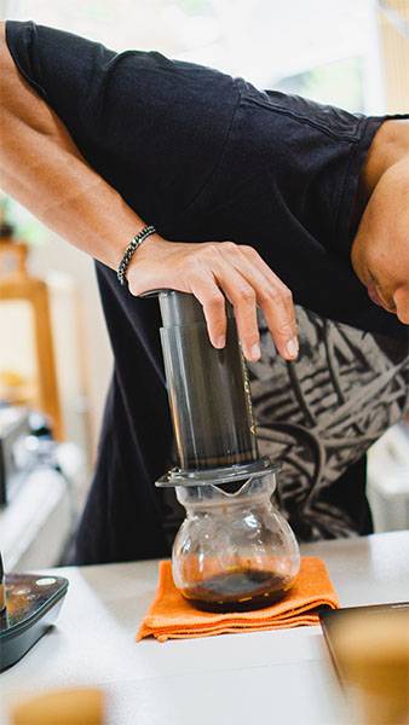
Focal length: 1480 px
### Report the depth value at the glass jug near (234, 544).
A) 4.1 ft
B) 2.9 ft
A)

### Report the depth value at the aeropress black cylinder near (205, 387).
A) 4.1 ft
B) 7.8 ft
A)

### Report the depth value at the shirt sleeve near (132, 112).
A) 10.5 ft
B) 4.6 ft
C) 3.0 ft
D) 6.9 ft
B)

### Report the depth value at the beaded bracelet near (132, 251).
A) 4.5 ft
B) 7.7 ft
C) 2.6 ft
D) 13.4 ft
A)

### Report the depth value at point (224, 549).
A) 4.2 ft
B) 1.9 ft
A)

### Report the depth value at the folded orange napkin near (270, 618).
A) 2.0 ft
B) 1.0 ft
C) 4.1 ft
C)

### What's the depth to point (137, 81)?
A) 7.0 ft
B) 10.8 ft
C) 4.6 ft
C)

